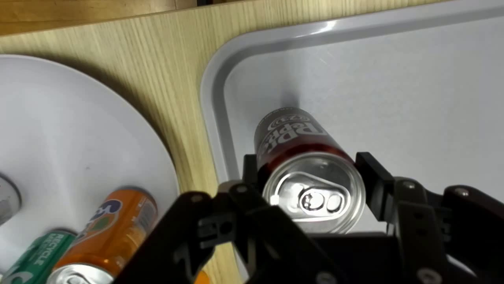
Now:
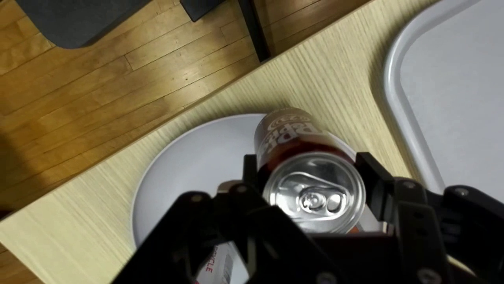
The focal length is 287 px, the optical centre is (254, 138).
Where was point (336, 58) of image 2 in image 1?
[169, 45]
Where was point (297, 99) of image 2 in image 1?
[123, 71]
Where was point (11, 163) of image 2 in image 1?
out of view
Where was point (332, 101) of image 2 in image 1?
[158, 86]
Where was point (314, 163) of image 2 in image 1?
moved
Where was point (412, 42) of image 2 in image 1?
[240, 59]
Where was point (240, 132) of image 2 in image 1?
[51, 80]
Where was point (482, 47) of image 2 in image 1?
[301, 89]
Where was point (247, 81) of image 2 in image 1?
[75, 32]
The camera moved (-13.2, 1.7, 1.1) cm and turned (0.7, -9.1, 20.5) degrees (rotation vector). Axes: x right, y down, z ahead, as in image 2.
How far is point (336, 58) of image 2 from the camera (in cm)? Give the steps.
In image 1: (169, 45)
Lens distortion: small
With the camera's turn undone = (169, 45) rotated by (-0.7, 9.1, -20.5) degrees = (191, 79)
Disparity in x = 191 - 336 = -145 px
Pixels from centre = 191 - 254 = -63 px
Depth = (focal length * move right - pixels from centre * move ahead) / disparity = (287 * (-13.2) - (-63) * 1.1) / (-145) = (-3788.4 - (-69.3)) / (-145) = -3719.1 / (-145) = 25.6 cm
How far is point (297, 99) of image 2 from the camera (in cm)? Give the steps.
In image 1: (123, 71)
Lens distortion: small
With the camera's turn undone = (123, 71) rotated by (-0.7, 9.1, -20.5) degrees = (161, 118)
Disparity in x = 161 - 297 = -136 px
Pixels from centre = 161 - 254 = -93 px
Depth = (focal length * move right - pixels from centre * move ahead) / disparity = (287 * (-13.2) - (-93) * 1.1) / (-136) = (-3788.4 - (-102.3)) / (-136) = -3686.1 / (-136) = 27.1 cm
